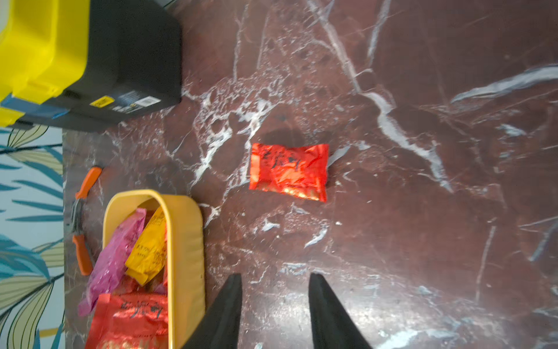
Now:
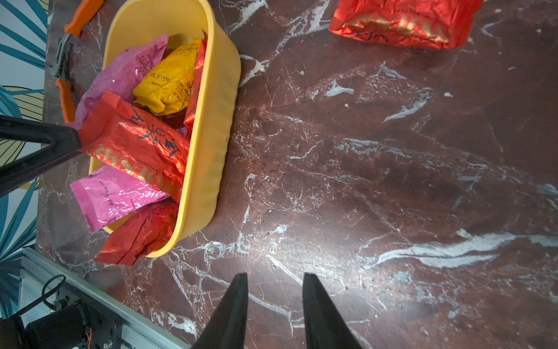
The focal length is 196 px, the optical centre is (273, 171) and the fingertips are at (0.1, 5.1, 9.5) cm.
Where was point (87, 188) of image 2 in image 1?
out of view
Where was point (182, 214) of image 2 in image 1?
out of view
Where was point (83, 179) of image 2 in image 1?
out of view
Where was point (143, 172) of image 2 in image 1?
[140, 344]
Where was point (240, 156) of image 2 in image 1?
[215, 284]
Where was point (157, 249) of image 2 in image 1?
out of view
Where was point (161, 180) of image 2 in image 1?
[156, 341]
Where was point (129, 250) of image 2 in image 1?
out of view
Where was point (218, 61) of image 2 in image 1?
[179, 229]
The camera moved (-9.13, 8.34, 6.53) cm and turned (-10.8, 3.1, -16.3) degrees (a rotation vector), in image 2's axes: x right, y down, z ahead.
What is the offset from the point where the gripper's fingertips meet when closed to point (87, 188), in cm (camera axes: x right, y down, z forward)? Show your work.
In image 1: out of view, so can't triangulate
Depth by eye ~ 20.8 cm
Right of the camera = (x - centre x) * depth / focal length = (87 - 273) * 20.8 / 196 = -19.7 cm
Down from the camera = (y - centre y) * depth / focal length = (188 - 171) * 20.8 / 196 = 1.8 cm
Offset = (right, down, depth) - fingertips = (-19.7, 1.8, 20.8) - (0.1, 5.1, 9.5) = (-19.8, -3.3, 11.3) cm
Between the fingers? no
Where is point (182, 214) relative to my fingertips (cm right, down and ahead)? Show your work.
In image 1: out of view, so can't triangulate
Depth by eye ~ 17.9 cm
Right of the camera ~ -8.3 cm
Down from the camera ~ 3.7 cm
Offset = (right, down, depth) - fingertips = (-8.3, 3.7, 17.9) - (0.1, 5.1, 9.5) = (-8.4, -1.4, 8.4) cm
Between the fingers? no
